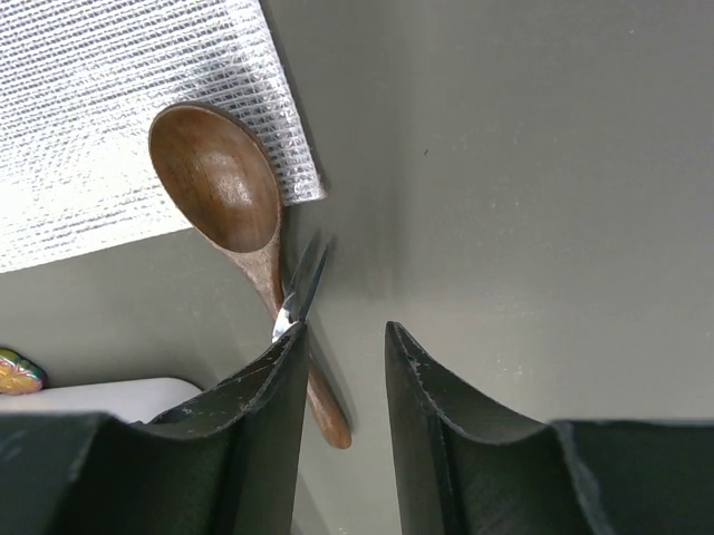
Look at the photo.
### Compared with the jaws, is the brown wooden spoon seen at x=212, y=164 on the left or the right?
Should be left.

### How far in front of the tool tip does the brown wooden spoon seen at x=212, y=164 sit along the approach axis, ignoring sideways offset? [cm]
About 2.4 centimeters along the axis.

